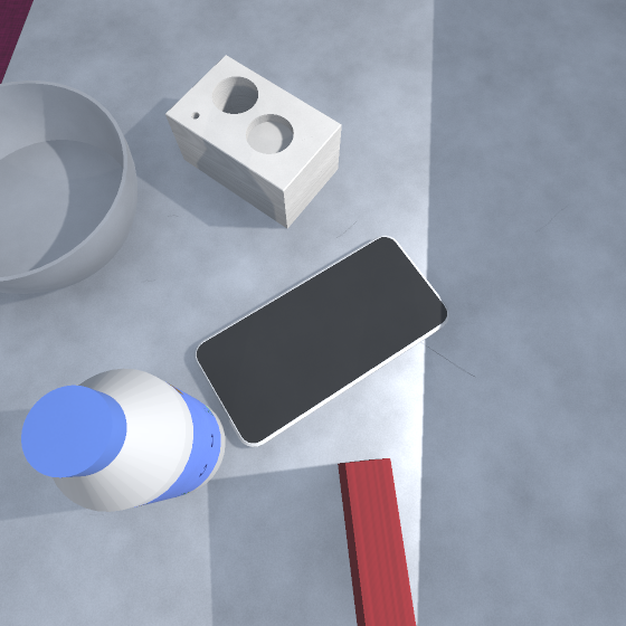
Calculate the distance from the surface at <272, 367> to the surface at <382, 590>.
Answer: 13.6 cm
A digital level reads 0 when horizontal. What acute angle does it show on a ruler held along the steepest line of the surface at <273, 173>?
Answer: 0 degrees
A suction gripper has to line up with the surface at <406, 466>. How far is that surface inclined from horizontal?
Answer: 0 degrees
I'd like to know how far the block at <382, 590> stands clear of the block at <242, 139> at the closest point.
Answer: 16.2 cm
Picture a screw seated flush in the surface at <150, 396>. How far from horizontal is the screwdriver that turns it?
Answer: 31 degrees
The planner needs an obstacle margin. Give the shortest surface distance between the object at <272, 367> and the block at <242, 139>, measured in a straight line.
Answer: 4.2 cm
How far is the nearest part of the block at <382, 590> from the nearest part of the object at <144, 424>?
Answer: 6.9 cm
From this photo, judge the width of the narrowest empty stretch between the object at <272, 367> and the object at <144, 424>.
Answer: 0.5 cm
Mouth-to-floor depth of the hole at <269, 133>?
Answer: 0.7 cm
